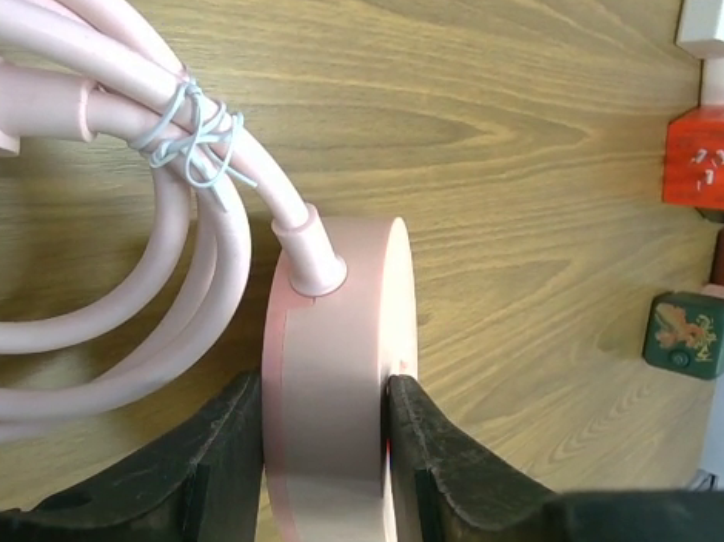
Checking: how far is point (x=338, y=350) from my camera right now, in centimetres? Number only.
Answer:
13.5
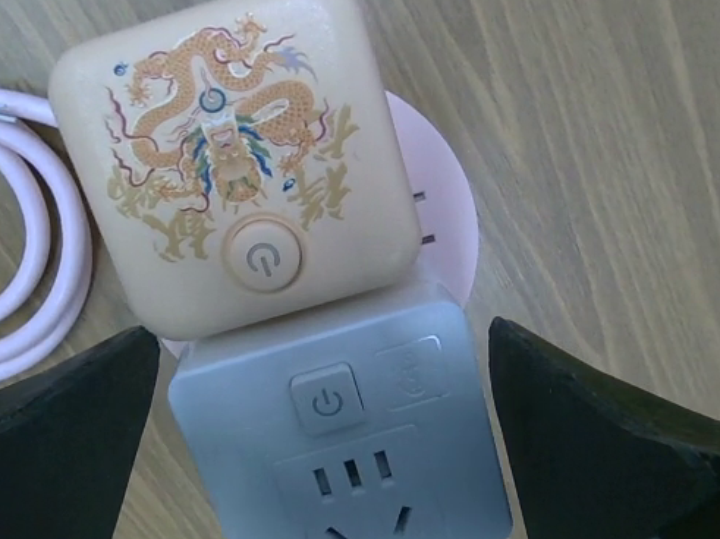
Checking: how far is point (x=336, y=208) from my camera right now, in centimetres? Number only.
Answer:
10.2
